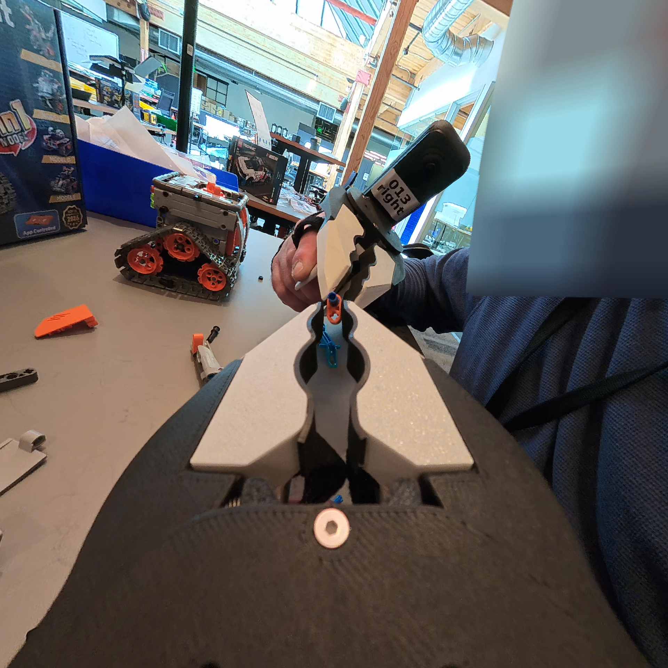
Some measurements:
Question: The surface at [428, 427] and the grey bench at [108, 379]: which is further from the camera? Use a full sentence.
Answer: Comparing the surface at [428, 427] with the grey bench at [108, 379], the object at greater depth is the grey bench at [108, 379].

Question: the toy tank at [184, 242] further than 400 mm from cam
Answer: No.

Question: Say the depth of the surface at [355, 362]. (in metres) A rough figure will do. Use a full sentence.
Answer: The camera sees the surface at [355, 362] at a depth of 0.10 m.

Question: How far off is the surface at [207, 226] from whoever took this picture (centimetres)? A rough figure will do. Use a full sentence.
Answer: In this image, the depth of the surface at [207, 226] is roughly 35 cm.

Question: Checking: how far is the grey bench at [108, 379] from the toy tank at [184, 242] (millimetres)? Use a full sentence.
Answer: Going straight from the grey bench at [108, 379] to the toy tank at [184, 242] covers 185 mm.

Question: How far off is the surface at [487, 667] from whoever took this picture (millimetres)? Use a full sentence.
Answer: The estimated depth of the surface at [487, 667] from the camera is 36 mm.

